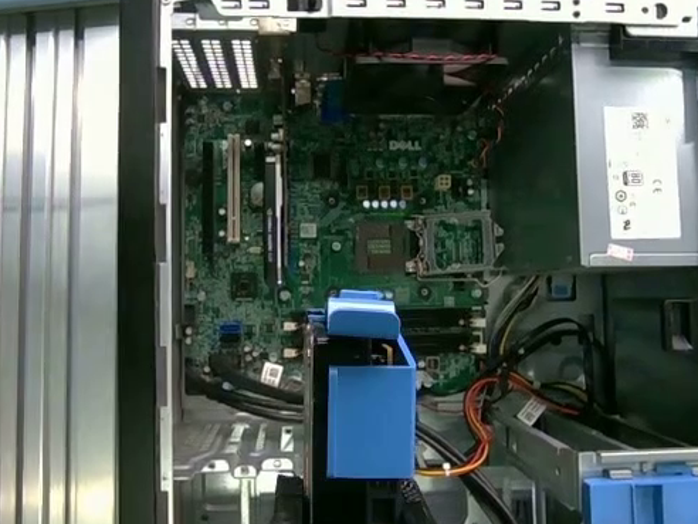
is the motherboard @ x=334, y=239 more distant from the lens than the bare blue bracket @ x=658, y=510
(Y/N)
Y
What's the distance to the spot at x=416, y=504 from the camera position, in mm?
127
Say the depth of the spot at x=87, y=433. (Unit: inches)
17.4
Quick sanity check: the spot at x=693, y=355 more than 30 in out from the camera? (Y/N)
N
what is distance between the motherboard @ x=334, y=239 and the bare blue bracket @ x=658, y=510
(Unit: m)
0.280
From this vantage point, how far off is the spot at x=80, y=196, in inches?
17.8
